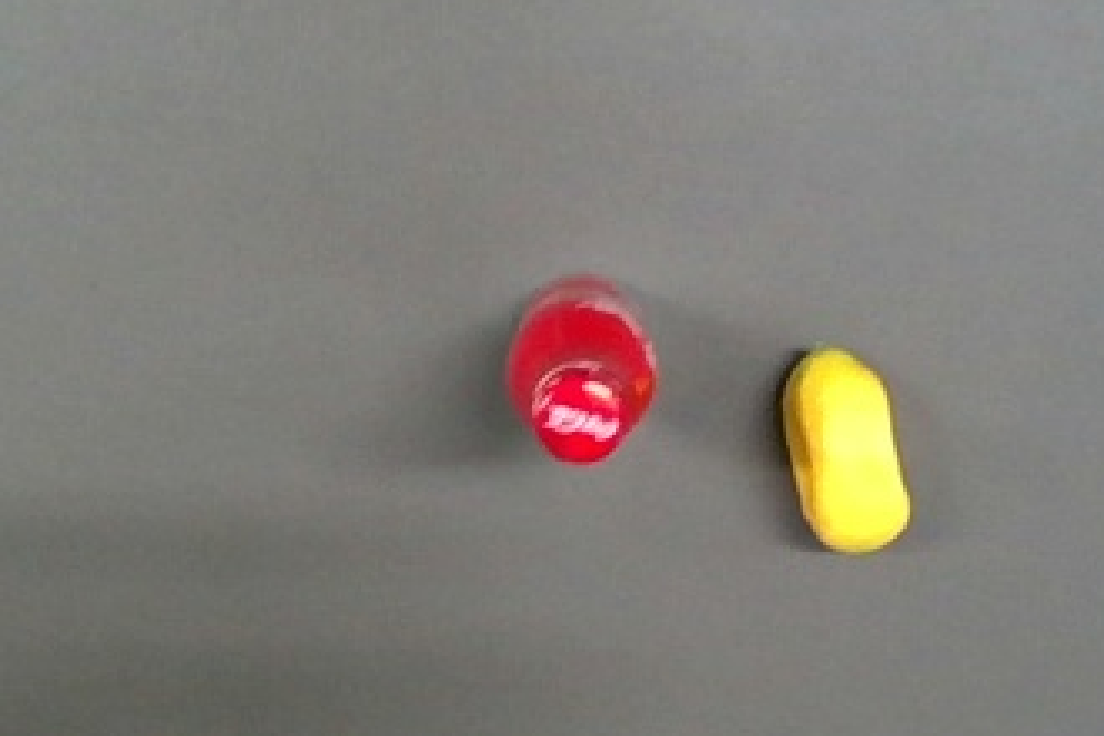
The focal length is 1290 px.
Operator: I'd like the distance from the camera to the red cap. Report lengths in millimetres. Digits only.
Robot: 374
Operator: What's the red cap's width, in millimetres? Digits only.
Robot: 25
